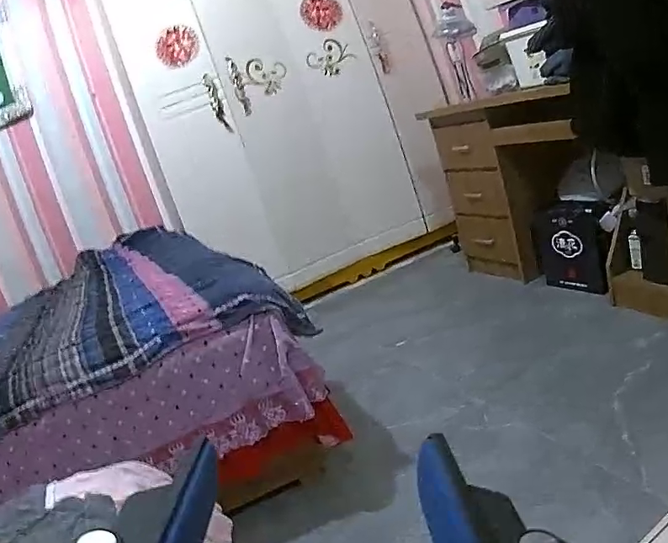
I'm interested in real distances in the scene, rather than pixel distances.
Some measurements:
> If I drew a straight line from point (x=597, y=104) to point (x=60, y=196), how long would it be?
They're about 2.63 m apart.
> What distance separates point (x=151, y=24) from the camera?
Roughly 2.14 m from the viewpoint.
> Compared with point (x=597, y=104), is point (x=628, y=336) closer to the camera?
no
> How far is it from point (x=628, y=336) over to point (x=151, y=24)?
Around 2.32 m.
